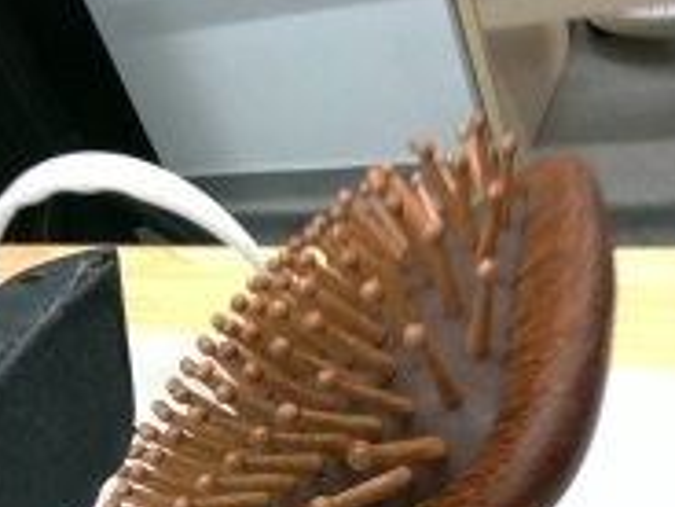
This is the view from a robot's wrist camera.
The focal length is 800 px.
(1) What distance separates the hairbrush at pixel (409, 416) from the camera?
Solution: about 8.7 cm
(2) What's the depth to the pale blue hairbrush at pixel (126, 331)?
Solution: pale blue hairbrush not found
